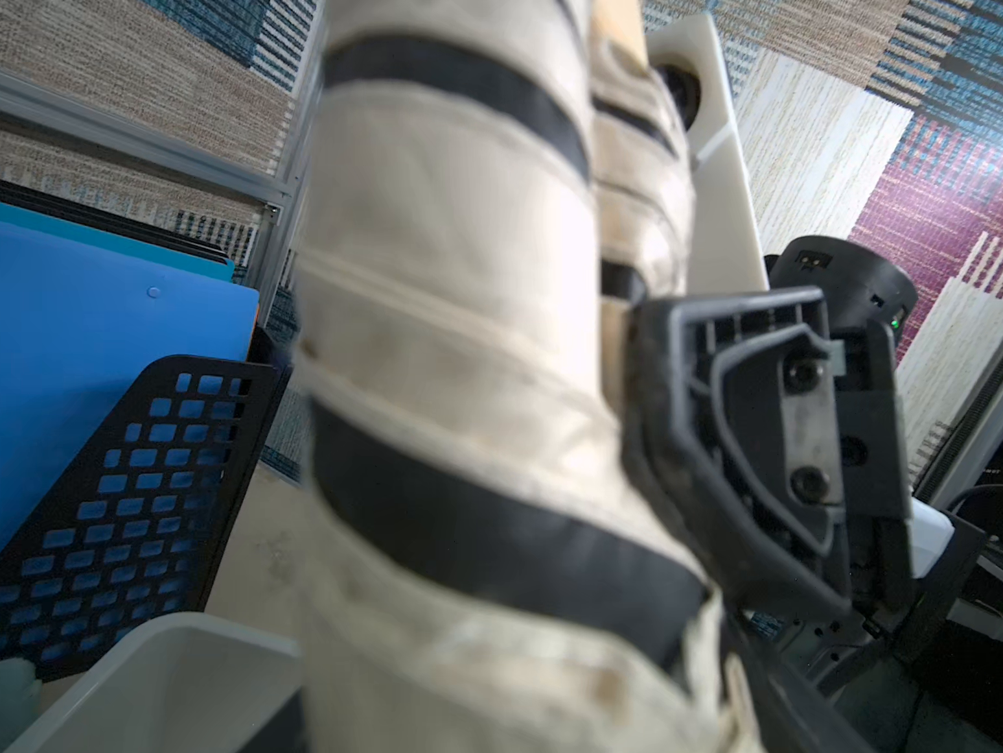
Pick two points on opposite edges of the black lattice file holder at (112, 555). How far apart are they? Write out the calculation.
True size ≈ 15.5 cm
Edges: (70, 463), (212, 583)
Apparent size = sqrt((212 - 70)^2 + (583 - 463)^2) = 186 px
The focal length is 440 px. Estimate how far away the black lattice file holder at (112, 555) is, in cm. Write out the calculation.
Depth = focal length * true size / apparent size = 440 * 15.5 / 186 = 36.7 cm
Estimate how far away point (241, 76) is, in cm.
56.2
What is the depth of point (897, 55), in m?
0.50
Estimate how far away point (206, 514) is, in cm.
37.3
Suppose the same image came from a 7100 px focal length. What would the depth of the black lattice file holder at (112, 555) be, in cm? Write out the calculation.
Depth = focal length * true size / apparent size = 7100 * 15.5 / 186 = 591.7 cm
